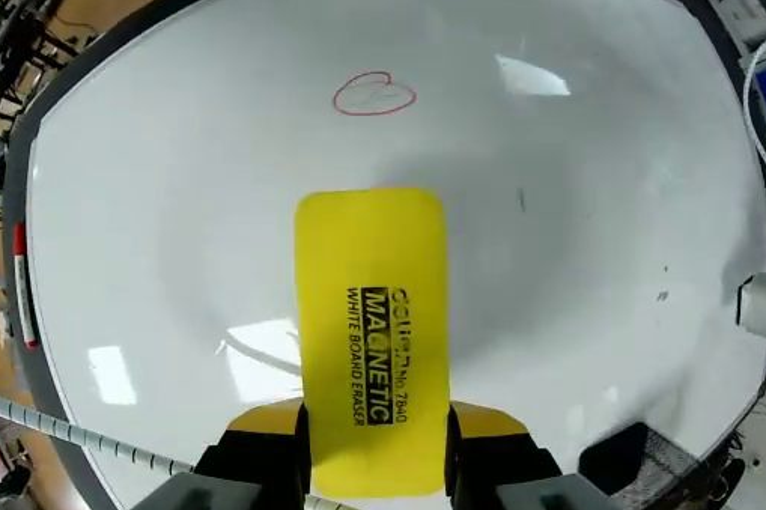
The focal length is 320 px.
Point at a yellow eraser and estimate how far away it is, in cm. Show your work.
Location: (372, 245)
Edge pixels: (301, 345), (447, 341)
Apparent span = √((447 - 301)² + (345 - 341)²) = 146 px
True span ≈ 4.2 cm
Depth = focal length · true span / apparent span = 320 · 4.2 / 146 = 9.2 cm
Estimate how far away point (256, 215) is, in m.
0.17
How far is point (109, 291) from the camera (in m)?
0.18
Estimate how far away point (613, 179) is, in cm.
16.5
